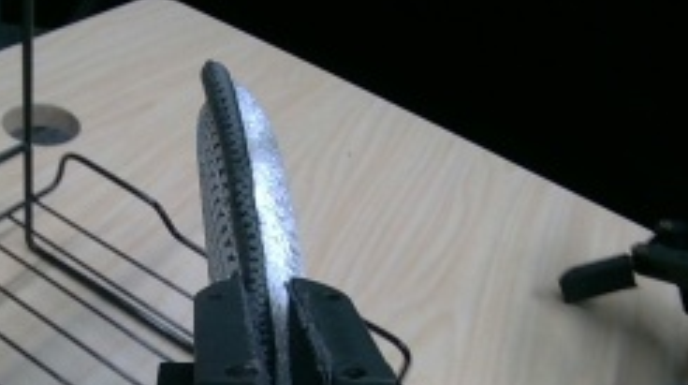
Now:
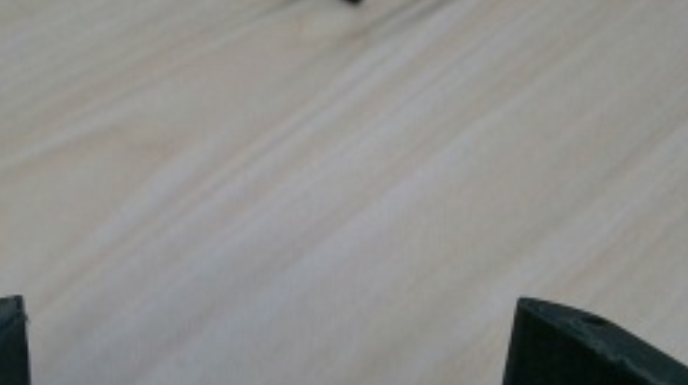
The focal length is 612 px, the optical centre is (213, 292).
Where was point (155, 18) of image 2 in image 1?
out of view
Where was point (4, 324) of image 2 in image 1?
on the gripper
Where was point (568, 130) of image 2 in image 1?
out of view
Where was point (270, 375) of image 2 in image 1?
out of view
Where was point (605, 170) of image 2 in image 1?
out of view
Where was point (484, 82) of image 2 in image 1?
out of view
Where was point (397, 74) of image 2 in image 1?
out of view
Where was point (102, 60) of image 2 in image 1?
out of view
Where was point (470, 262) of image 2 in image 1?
out of view
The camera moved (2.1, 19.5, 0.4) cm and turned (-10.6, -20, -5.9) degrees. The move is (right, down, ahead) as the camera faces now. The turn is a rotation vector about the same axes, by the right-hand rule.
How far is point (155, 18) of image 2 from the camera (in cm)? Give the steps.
Match in image 1: out of view, so can't triangulate
Depth ~ 20.6 cm
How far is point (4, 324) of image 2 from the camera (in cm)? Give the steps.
Match in image 1: it moves with the camera, so can't triangulate
Depth ~ 8.9 cm
